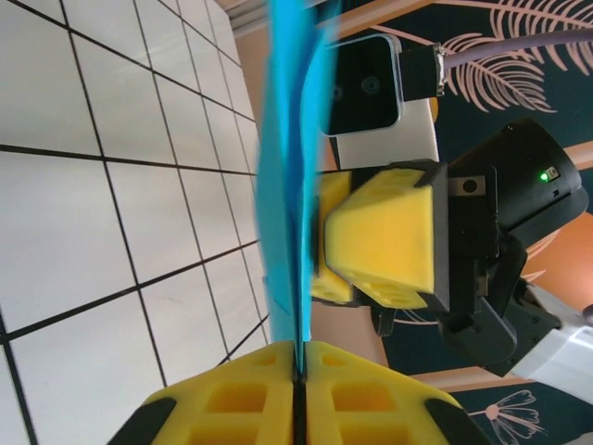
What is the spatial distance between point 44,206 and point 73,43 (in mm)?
138

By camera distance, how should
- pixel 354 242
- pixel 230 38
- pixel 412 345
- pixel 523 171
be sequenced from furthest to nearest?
1. pixel 412 345
2. pixel 230 38
3. pixel 523 171
4. pixel 354 242

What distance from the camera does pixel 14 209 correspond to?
0.20m

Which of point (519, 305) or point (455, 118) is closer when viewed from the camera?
point (519, 305)

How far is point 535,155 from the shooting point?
0.21 m

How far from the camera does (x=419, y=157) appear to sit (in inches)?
7.15

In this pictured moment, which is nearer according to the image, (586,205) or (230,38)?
(586,205)

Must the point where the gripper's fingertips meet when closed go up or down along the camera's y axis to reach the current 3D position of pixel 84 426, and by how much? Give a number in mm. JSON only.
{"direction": "down", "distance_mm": 82}

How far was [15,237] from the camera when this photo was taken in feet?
0.65

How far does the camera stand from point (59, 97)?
0.25 m

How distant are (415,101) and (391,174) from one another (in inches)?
2.15

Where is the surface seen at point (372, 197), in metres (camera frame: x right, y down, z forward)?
(0.024, -0.009, 0.116)

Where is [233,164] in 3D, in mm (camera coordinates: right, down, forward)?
(-86, -83, 510)

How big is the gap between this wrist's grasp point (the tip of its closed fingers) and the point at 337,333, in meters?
0.66

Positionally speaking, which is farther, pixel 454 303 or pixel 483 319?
pixel 483 319

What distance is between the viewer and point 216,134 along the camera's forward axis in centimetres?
47.9

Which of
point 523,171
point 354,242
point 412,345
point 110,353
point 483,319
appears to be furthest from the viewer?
point 412,345

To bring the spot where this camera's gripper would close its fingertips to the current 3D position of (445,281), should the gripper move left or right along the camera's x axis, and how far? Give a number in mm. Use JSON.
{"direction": "right", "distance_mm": 51}

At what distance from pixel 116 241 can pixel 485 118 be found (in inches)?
24.79

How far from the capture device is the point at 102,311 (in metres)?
0.24

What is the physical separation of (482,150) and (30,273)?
277mm

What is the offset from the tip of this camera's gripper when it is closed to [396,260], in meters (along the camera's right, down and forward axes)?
(0.029, -0.023, 0.016)

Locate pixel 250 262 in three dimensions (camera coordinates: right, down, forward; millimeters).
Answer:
(-58, 50, 485)

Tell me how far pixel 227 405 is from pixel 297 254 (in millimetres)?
34

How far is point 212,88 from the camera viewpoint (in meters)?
0.51

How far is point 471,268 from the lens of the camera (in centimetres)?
16.2

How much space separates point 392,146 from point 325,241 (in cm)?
9.7
